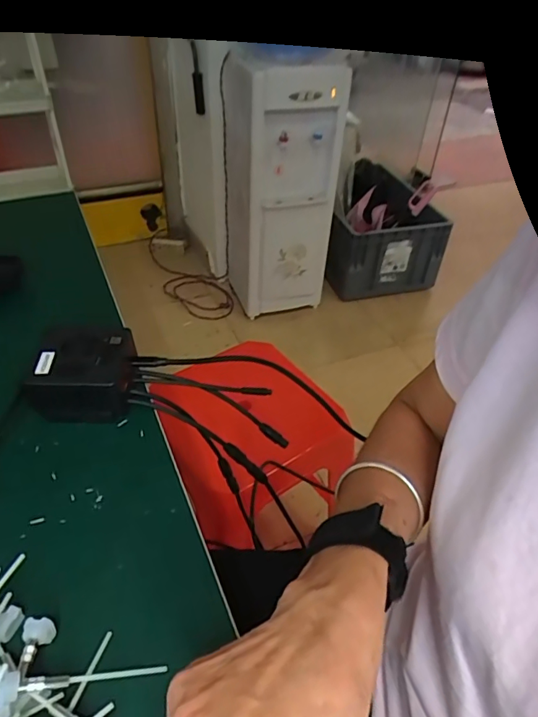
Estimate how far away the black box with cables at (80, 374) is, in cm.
42.2
